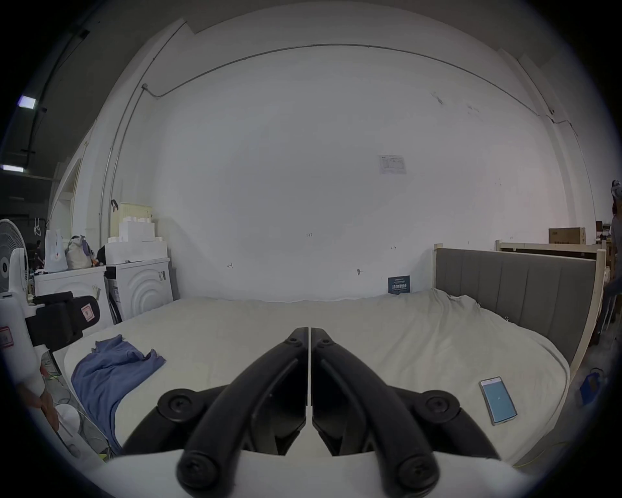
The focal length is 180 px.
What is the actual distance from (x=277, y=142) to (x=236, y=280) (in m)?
1.159

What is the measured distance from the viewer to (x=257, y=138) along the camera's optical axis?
132.9 centimetres

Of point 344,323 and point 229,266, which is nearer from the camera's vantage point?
point 344,323

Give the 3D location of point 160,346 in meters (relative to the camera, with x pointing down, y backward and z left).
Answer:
(0.409, -0.536, 0.637)

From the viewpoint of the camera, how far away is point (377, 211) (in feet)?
4.163

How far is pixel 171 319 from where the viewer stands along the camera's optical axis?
2.681ft

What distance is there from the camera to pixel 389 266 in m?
1.267

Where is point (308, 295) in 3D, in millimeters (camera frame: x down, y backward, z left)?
(332, -1315, 19)

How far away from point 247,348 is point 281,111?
172.3 centimetres

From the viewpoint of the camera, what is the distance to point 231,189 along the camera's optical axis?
1.363 meters

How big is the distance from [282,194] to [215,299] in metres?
0.952

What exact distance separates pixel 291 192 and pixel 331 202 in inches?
12.10

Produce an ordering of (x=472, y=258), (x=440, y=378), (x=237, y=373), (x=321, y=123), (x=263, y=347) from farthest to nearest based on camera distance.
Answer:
(x=321, y=123) > (x=472, y=258) > (x=263, y=347) > (x=237, y=373) > (x=440, y=378)

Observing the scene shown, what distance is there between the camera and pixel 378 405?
1.69 inches

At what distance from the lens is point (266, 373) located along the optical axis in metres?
0.062

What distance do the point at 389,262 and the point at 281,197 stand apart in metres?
0.934

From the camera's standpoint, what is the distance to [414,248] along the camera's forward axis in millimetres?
1246

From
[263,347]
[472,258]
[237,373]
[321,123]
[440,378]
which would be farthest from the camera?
[321,123]

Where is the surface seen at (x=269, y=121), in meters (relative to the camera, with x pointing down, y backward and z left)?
(-1.101, -1.314, 0.363)

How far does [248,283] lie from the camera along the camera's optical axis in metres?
1.359

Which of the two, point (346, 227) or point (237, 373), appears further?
point (346, 227)

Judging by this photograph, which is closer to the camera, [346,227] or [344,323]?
[344,323]

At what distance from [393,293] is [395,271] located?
16.6 centimetres
